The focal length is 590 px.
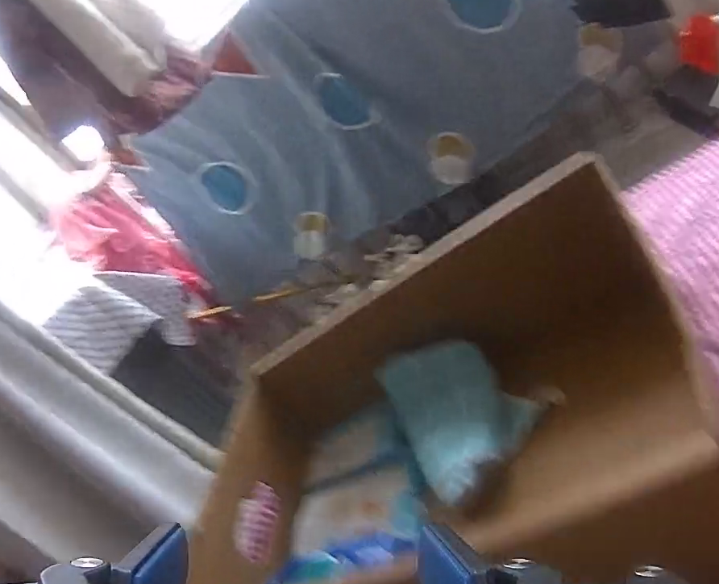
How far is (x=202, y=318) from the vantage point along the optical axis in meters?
2.185

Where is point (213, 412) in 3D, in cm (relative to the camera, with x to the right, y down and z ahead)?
(-42.5, 34.6, 170.2)

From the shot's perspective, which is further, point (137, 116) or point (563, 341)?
point (137, 116)

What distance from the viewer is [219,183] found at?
1.973m

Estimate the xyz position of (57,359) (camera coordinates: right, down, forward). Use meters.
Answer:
(-0.678, 0.135, 1.240)

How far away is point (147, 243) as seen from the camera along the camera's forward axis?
2155mm

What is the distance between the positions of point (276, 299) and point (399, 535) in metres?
1.875

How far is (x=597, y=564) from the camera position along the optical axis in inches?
8.45

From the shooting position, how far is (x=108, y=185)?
2.099 m

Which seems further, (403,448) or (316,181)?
(316,181)

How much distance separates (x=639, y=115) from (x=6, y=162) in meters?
2.353

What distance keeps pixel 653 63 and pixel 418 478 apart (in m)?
1.548

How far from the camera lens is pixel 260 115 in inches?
71.33

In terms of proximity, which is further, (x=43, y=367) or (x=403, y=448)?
(x=43, y=367)

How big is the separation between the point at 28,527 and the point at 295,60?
4.662 feet

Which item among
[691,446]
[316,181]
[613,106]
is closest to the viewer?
[691,446]

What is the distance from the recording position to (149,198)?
6.716 feet

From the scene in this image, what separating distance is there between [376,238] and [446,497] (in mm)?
1643

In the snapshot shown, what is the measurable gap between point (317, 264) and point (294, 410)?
155.8cm

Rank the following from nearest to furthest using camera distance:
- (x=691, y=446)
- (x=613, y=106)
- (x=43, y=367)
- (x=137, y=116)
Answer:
(x=691, y=446) → (x=43, y=367) → (x=137, y=116) → (x=613, y=106)

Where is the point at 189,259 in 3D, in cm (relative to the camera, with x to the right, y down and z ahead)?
(-61.6, -12.9, 216.2)

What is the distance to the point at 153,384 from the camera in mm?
1572

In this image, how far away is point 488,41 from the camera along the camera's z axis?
154.7 cm
